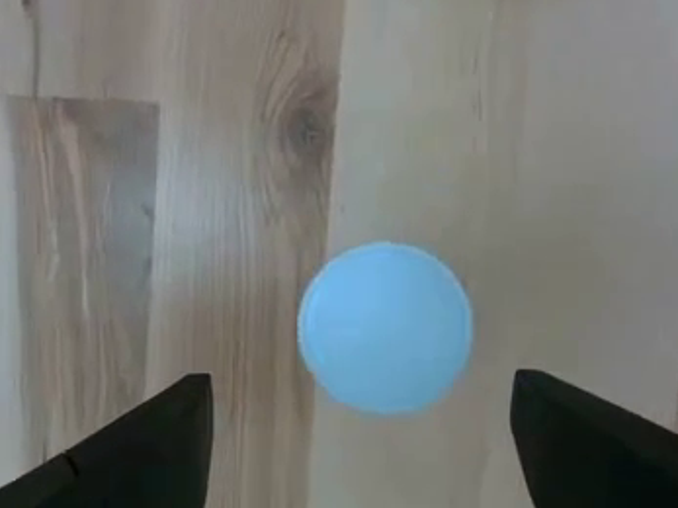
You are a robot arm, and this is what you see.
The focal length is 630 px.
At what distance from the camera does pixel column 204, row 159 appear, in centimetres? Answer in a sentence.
The z-distance from the camera to pixel column 204, row 159 is 15.7 centimetres.

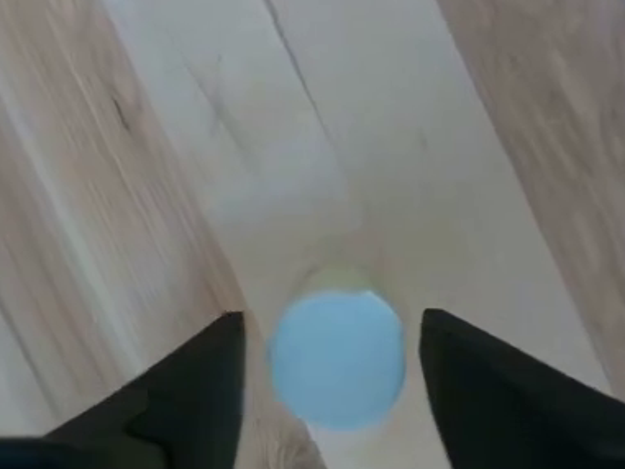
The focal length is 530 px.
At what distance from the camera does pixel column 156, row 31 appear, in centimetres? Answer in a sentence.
The z-distance from the camera to pixel column 156, row 31 is 15.9 centimetres.

